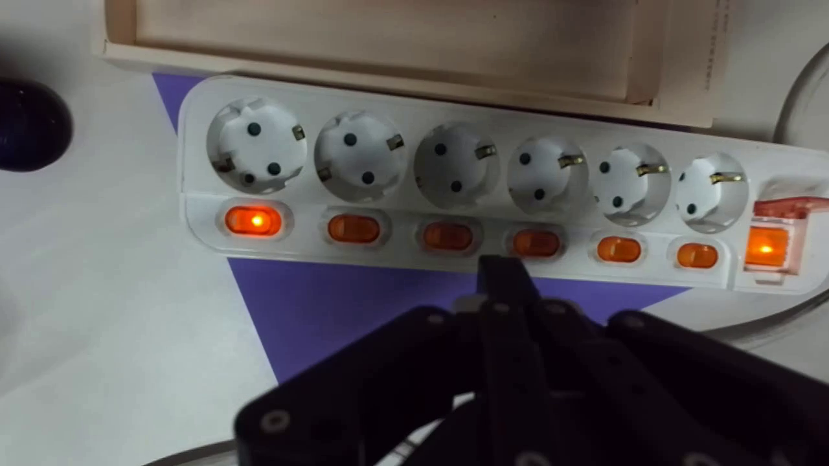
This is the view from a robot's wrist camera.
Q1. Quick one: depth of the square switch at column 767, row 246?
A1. It's 24.1 cm away.

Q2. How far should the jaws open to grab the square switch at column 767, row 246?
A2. 2.1 cm or so.

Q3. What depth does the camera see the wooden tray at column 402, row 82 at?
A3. Approximately 21.1 cm.

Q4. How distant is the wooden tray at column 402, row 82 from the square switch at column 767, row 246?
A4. Best guess: 20.0 cm.

